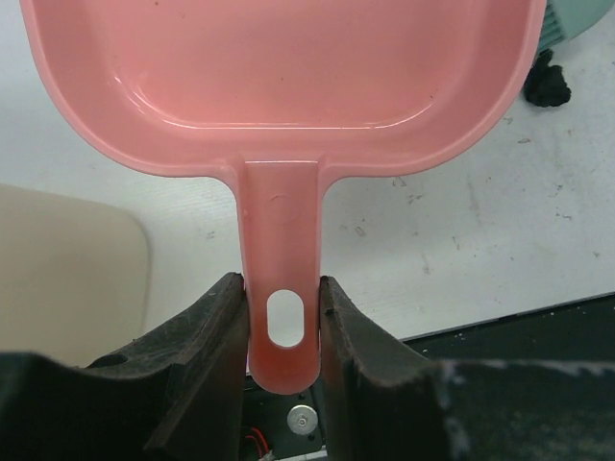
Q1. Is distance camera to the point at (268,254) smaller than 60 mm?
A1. No.

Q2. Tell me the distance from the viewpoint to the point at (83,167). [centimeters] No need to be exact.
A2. Its depth is about 40 cm.

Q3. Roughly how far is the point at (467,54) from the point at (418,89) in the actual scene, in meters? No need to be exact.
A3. ~0.02 m

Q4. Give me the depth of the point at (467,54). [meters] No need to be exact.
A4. Maybe 0.13 m.

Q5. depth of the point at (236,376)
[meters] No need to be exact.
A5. Its depth is about 0.11 m.

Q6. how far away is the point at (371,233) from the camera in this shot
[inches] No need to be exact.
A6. Its depth is about 16 in.

